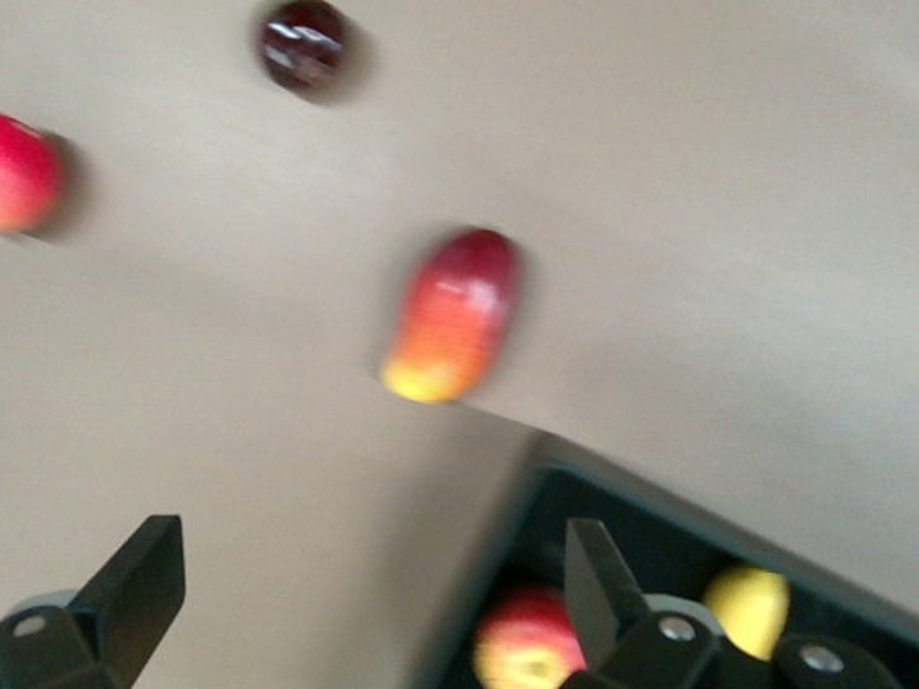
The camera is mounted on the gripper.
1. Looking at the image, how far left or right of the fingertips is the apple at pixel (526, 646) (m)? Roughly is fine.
0.08 metres right.
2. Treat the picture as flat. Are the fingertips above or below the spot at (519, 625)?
Above.
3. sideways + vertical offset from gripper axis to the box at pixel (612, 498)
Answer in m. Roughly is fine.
0.15 metres right and 0.09 metres down.
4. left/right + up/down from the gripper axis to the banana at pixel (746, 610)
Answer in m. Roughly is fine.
0.22 metres right and 0.15 metres down.
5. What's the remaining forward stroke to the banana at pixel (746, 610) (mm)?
~232 millimetres.
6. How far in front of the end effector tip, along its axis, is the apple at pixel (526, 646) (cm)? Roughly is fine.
~22 centimetres.
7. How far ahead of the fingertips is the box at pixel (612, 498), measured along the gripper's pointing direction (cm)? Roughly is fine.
~28 centimetres.
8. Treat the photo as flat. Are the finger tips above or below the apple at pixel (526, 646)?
Above.
